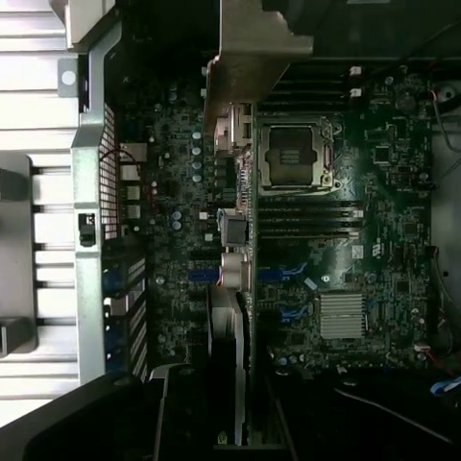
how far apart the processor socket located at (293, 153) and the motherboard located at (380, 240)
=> 12.4 centimetres
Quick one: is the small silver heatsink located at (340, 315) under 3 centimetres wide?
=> no
